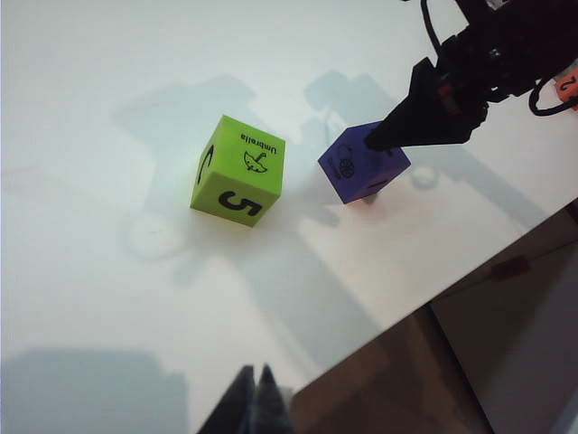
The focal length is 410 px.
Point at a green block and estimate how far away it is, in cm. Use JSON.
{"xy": [239, 172], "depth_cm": 26.6}
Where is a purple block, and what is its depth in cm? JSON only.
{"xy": [358, 171], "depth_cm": 35.4}
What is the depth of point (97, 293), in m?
0.24
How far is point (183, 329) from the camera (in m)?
0.26
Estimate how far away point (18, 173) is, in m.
0.25
